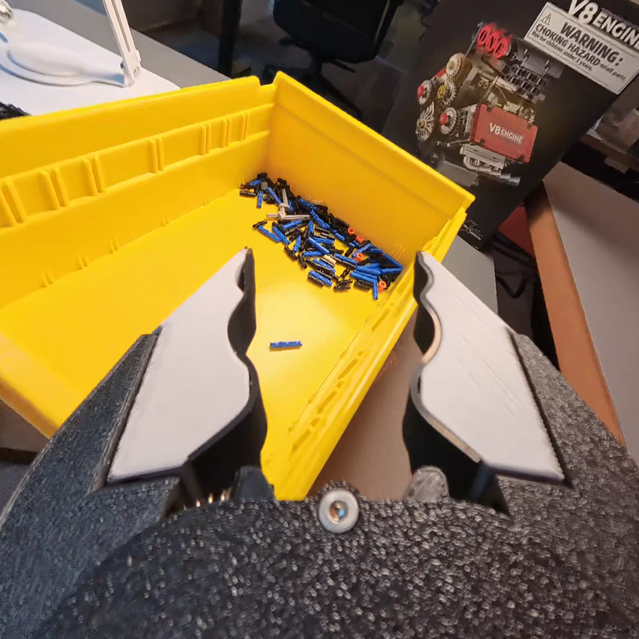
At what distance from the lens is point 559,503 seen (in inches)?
2.25

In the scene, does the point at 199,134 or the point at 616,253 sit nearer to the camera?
the point at 199,134

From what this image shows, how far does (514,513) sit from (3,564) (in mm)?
76

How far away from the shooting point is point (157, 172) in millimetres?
251

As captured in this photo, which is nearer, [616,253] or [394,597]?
[394,597]

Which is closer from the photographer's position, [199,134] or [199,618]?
[199,618]

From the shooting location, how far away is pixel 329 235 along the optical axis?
342 millimetres

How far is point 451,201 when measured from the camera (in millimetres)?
287

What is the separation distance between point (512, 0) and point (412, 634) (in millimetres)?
426

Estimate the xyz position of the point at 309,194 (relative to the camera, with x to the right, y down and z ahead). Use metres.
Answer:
(-0.009, -0.134, 0.355)

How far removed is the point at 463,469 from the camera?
0.217ft

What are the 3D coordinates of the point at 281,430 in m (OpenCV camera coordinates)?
(-0.023, 0.069, 0.227)

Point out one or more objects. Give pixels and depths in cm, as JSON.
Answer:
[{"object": "blue pin", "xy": [285, 344], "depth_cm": 25.5}, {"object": "yellow bin", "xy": [61, 218], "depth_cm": 21.4}, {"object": "dark printed box", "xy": [541, 75], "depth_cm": 28.8}]

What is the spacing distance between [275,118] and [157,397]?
0.327 metres

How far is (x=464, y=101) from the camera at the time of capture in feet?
1.114

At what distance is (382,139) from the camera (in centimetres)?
28.8

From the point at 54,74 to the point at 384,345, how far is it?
0.436m

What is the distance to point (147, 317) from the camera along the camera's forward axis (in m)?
0.243
